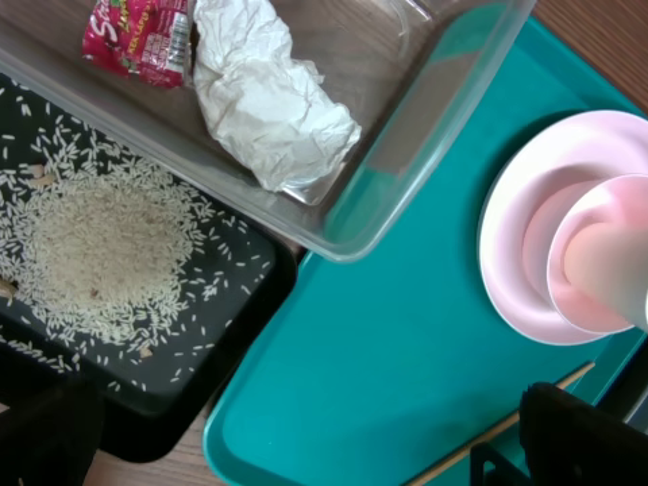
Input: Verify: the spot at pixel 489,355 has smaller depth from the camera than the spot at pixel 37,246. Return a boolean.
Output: false
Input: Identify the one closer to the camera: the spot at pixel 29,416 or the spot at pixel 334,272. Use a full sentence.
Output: Of the spot at pixel 29,416 and the spot at pixel 334,272, the lower depth value goes to the spot at pixel 29,416.
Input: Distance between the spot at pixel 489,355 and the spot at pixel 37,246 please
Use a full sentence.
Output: Measured point to point, the spot at pixel 489,355 and the spot at pixel 37,246 are 35.6 centimetres apart.
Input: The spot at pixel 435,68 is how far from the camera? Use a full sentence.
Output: The distance from the camera to the spot at pixel 435,68 is 28.1 centimetres.
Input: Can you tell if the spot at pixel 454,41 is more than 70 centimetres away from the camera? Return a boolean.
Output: false
